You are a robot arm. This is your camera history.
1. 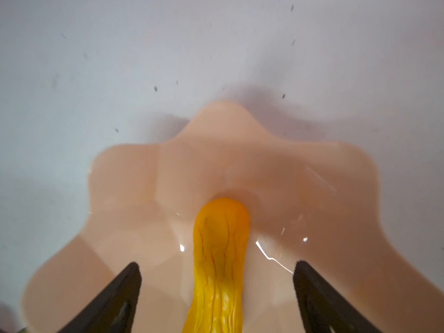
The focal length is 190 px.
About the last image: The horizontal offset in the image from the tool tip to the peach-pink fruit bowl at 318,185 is 8cm to the right.
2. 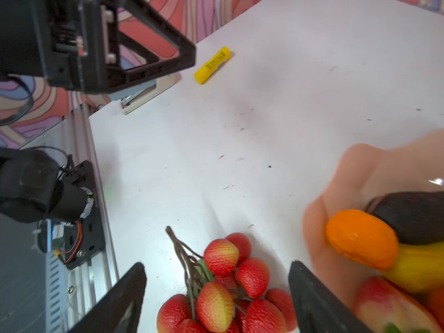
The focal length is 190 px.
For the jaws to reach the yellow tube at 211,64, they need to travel 0cm to the left, 9cm up and 41cm forward.
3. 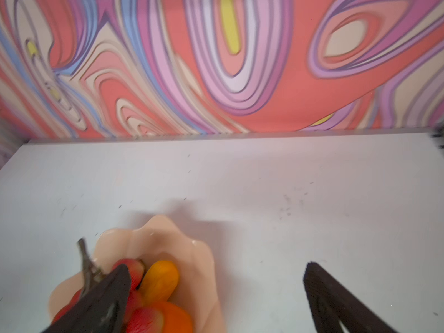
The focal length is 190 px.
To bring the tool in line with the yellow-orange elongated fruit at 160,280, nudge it left.
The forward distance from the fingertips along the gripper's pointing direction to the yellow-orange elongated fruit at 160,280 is 11cm.
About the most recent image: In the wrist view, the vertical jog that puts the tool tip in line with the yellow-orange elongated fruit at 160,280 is 18cm down.
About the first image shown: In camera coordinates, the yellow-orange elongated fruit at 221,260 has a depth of 13cm.
